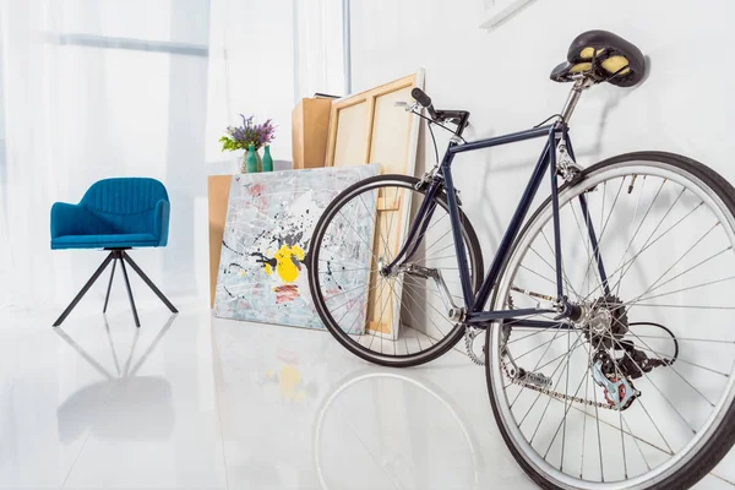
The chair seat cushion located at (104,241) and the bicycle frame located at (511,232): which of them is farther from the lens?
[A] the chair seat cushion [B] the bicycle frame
[A] the chair seat cushion
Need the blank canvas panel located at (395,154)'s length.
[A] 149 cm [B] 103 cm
[B] 103 cm
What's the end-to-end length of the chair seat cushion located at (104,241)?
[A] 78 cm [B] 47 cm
[B] 47 cm
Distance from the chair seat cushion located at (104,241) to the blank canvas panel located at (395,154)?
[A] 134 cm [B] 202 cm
[A] 134 cm
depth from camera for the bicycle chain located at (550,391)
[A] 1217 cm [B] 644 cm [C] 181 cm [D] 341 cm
[C] 181 cm
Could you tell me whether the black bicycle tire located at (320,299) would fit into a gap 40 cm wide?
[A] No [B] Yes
[A] No
